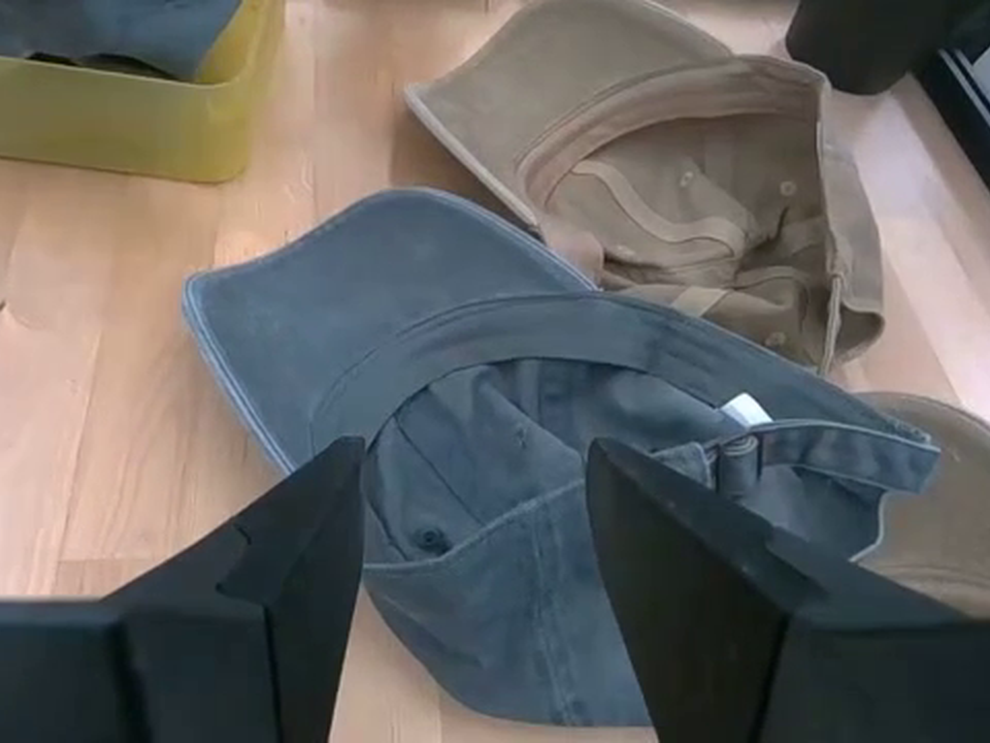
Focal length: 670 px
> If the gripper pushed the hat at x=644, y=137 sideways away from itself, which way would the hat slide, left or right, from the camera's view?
right
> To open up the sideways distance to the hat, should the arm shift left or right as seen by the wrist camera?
left
